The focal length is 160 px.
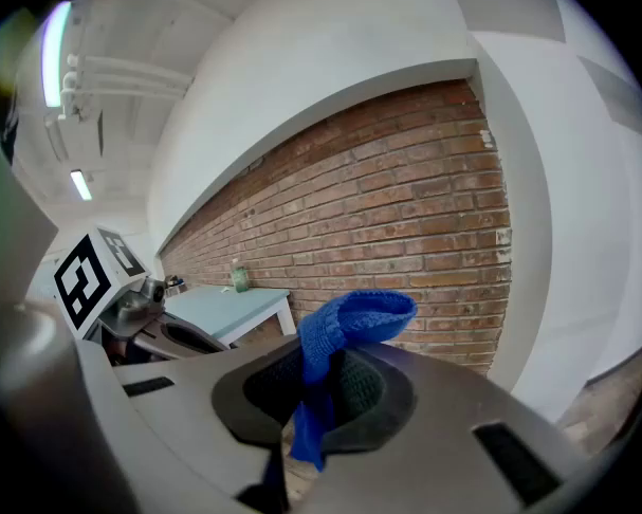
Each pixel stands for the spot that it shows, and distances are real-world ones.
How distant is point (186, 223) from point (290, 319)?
1639 mm

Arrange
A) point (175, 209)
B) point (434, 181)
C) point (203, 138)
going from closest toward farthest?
point (434, 181) → point (203, 138) → point (175, 209)

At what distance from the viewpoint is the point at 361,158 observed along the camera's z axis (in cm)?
51.0

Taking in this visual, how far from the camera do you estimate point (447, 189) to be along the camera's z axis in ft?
1.318

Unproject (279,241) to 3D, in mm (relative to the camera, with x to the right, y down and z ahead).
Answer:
(-206, -76, 782)

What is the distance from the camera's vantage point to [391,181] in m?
0.482

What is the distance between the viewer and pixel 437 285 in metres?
0.479

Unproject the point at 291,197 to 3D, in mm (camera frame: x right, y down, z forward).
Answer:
(-134, -271, 691)

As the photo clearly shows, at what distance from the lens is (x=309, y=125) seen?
20.33 inches

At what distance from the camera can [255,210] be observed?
826 millimetres

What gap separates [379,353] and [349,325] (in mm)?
23

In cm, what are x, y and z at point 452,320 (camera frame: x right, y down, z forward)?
(47.7, 23.4, 46.9)

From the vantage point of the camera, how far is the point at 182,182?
3.162 feet

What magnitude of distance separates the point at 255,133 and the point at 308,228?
0.463 meters

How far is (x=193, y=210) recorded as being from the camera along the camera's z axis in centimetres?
110.5

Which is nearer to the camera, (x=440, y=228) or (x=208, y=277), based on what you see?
(x=440, y=228)

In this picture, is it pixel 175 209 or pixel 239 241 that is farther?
pixel 175 209

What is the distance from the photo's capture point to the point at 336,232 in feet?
2.040

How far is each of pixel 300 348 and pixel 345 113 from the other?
28.72 inches

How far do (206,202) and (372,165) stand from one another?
1.285 meters

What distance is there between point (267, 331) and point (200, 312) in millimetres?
487

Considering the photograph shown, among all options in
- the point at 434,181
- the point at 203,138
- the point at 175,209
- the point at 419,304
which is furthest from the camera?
the point at 175,209

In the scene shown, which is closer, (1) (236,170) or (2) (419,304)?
(2) (419,304)
